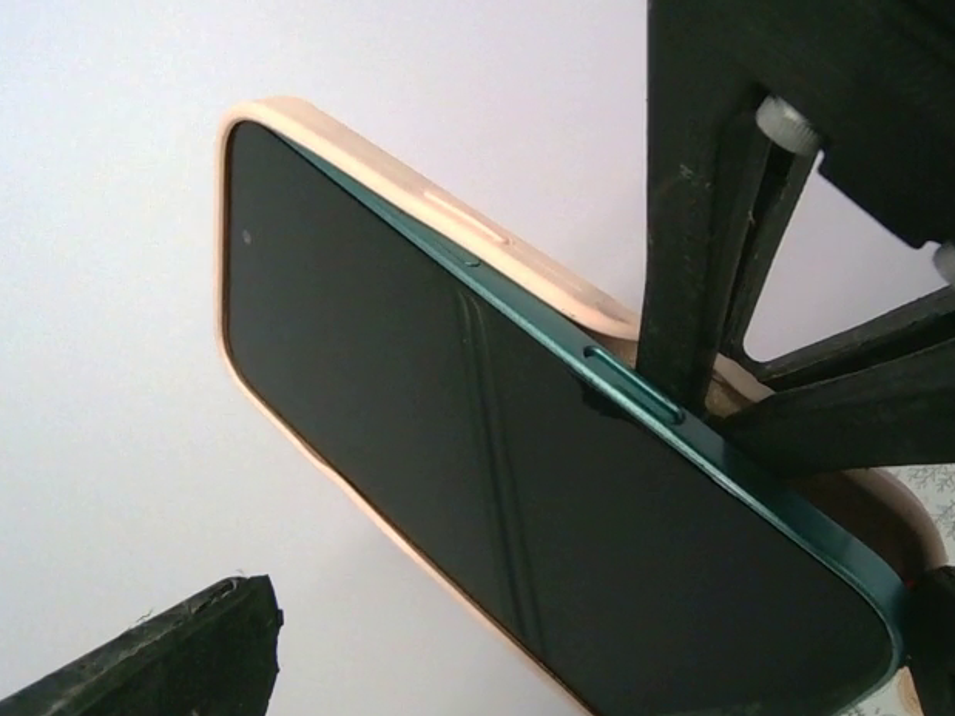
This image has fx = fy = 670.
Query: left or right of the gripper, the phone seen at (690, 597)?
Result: Right
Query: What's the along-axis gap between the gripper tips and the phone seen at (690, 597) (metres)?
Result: 0.010 metres
